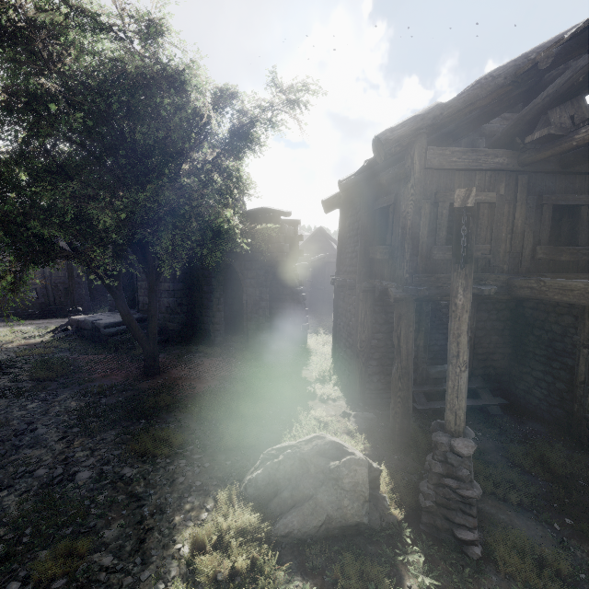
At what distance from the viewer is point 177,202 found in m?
7.09

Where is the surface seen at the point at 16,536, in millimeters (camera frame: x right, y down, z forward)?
(-3984, 3457, 4215)

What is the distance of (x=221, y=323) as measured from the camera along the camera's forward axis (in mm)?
15359

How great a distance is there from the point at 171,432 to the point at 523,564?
644 cm

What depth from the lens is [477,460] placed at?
19.9 ft

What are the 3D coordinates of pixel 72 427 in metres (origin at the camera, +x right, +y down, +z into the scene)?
(-5.20, 3.11, 6.89)

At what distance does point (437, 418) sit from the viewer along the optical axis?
25.5 ft

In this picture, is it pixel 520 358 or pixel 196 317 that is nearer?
pixel 520 358

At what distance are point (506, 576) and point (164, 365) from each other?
11.0m

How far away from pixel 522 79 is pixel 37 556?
1171cm

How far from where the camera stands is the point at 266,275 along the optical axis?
1345cm

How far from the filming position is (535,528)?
15.9 ft

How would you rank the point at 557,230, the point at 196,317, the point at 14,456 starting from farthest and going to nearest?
the point at 196,317 → the point at 557,230 → the point at 14,456

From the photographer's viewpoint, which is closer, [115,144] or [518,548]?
[518,548]

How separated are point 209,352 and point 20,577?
982cm

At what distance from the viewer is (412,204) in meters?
6.28

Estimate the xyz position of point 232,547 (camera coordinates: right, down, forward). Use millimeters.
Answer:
(-863, 3508, 4090)

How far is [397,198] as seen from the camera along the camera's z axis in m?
6.88

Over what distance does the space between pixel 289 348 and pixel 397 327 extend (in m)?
9.15

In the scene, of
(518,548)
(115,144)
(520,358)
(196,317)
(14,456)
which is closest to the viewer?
(518,548)

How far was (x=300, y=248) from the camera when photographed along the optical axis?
31.9m

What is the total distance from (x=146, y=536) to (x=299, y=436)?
9.96 ft

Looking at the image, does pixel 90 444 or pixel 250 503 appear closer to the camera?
pixel 250 503
